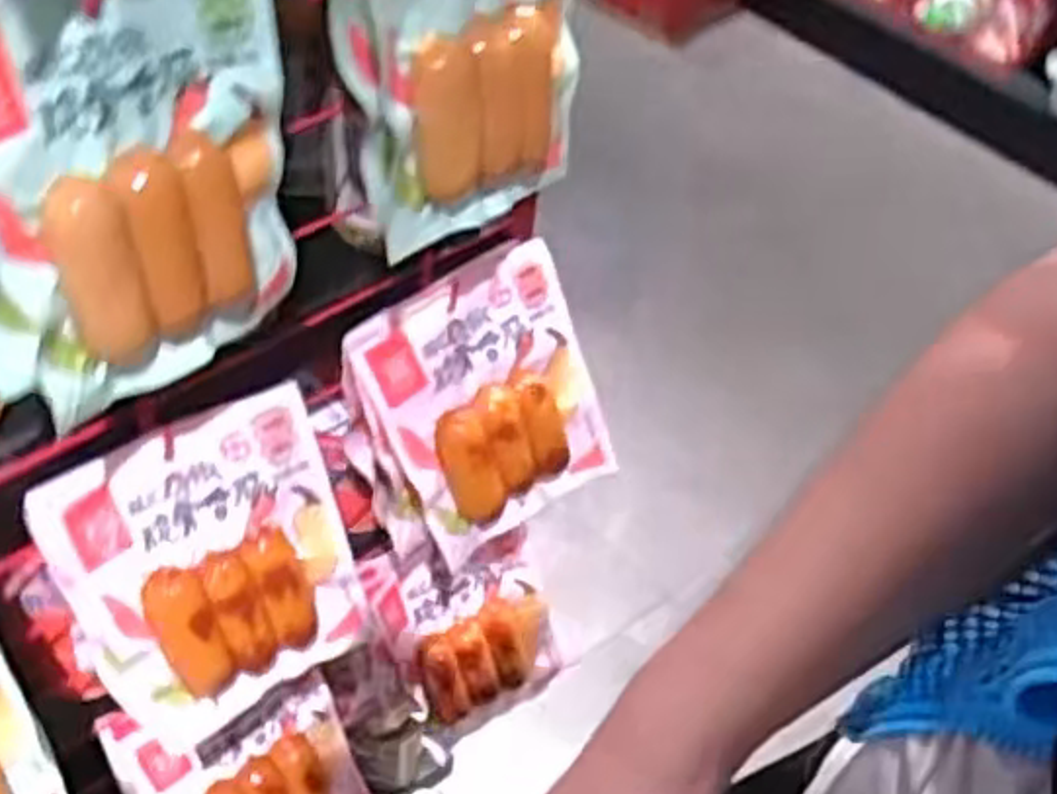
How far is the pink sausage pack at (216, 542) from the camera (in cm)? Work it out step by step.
Endpoints: (72, 632), (341, 512)
Actual size ≈ 14.1 cm
Apparent size = sqrt((341 - 72)^2 + (632 - 512)^2) = 295 px
Focal length ≈ 1200 px
Distance = focal length * actual size / apparent size = 1200 * 14.1 / 295 = 57.4 cm
